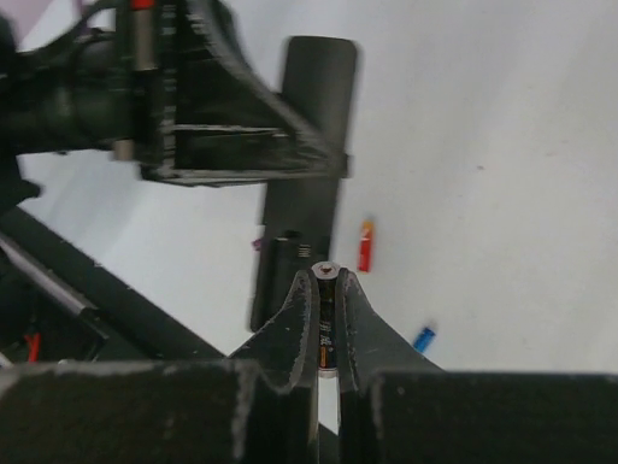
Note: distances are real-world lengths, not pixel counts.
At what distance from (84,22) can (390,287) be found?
0.277m

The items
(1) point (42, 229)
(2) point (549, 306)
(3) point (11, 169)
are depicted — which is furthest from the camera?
(1) point (42, 229)

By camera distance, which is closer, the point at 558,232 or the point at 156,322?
the point at 558,232

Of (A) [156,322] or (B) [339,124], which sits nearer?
(B) [339,124]

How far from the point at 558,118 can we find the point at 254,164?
29.0 centimetres

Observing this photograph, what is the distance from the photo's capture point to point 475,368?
353mm

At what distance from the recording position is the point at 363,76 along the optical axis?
17.66 inches

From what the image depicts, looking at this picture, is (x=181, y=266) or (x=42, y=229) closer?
(x=181, y=266)

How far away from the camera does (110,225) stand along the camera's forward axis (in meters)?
0.486

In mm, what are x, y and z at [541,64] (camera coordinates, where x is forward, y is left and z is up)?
(401, -205, 148)

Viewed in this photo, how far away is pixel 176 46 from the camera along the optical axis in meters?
0.225

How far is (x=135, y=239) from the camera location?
47.2 cm

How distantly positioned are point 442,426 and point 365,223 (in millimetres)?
373

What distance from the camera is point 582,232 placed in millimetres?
356

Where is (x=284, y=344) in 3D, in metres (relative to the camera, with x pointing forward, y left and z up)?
(0.089, 0.004, -0.021)

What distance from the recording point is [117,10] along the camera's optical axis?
220 millimetres

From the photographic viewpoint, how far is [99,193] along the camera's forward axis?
502mm

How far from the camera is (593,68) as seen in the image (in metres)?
0.386

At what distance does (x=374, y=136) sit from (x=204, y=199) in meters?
0.173

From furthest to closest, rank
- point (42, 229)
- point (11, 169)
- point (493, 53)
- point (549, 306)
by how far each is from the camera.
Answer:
point (42, 229) → point (493, 53) → point (549, 306) → point (11, 169)

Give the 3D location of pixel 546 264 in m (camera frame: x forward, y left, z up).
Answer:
(0.357, -0.185, -0.025)

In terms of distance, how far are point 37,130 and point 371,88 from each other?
0.947 ft

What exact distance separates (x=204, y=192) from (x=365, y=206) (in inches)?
6.33
